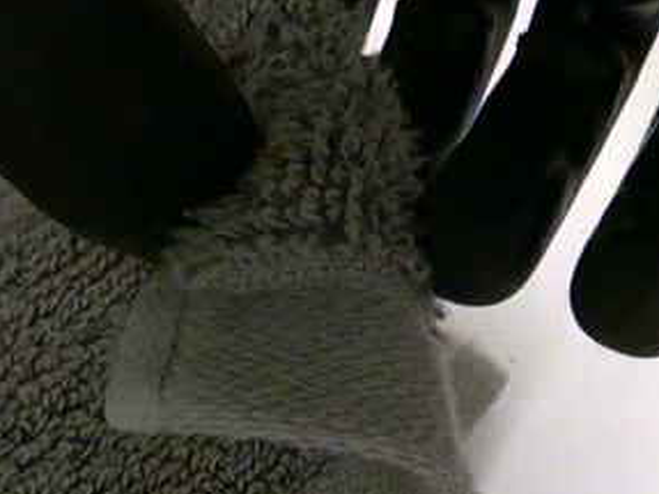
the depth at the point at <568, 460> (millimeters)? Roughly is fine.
219
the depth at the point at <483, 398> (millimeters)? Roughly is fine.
215
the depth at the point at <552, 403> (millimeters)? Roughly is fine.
230
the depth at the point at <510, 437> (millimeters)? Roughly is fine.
212
